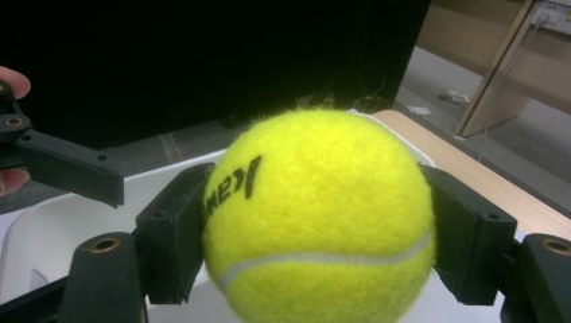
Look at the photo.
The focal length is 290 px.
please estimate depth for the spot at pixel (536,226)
Depth: 13.5 inches.
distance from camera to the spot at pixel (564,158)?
Roughly 61.2 inches from the viewpoint.
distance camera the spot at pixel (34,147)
Estimated at 4.5 inches.
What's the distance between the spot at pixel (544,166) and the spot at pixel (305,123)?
It comes to 77.1 inches.
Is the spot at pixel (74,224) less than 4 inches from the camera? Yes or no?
no
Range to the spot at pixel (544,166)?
It's roughly 58.9 inches from the lens.
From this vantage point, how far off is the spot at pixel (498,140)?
Roughly 64.7 inches from the viewpoint.
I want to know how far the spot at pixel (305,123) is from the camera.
The spot at pixel (305,123) sits about 2.5 inches away.
